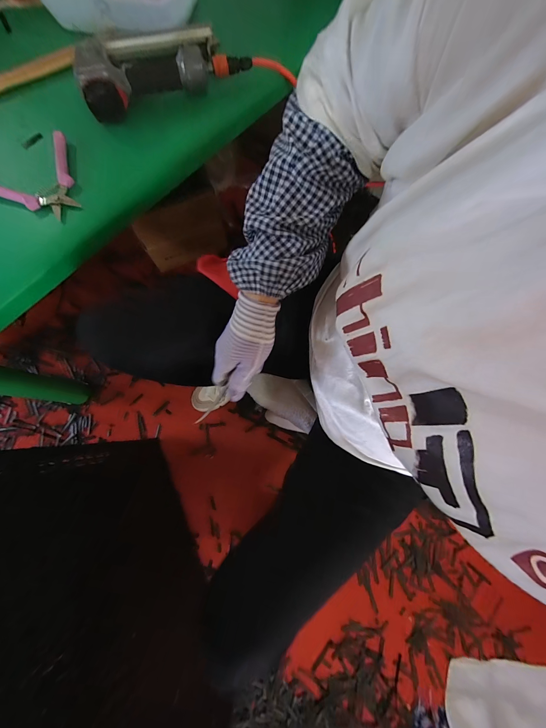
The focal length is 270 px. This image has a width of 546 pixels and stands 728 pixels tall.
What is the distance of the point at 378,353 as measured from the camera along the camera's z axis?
24.0cm

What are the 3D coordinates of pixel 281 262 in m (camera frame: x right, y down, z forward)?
(0.008, -0.102, 0.277)

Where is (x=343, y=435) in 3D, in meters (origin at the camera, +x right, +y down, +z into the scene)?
(0.097, 0.098, 0.377)

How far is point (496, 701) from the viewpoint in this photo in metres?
0.167

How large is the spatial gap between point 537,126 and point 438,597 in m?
0.959

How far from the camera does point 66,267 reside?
0.411 metres

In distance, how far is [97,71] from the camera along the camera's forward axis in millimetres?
393

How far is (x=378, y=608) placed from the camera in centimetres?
70.7

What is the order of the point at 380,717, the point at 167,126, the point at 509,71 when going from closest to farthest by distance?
the point at 509,71 → the point at 167,126 → the point at 380,717

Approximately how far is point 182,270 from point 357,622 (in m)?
1.107

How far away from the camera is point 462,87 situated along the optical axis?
154 mm

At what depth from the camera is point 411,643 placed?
2.245 ft

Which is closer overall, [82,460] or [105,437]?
[82,460]

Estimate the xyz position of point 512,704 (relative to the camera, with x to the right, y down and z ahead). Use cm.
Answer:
(14.5, 20.6, 16.6)

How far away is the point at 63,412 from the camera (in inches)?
31.29

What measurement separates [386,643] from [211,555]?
1.592 feet

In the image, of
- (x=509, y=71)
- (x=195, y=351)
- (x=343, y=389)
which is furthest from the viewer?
(x=195, y=351)

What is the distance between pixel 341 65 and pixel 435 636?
3.562 ft

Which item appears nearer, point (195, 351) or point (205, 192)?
point (195, 351)

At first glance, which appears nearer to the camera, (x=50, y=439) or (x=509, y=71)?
(x=509, y=71)

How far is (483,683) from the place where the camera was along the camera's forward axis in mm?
183

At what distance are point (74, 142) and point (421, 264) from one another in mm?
563

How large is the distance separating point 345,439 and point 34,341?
3.133 feet
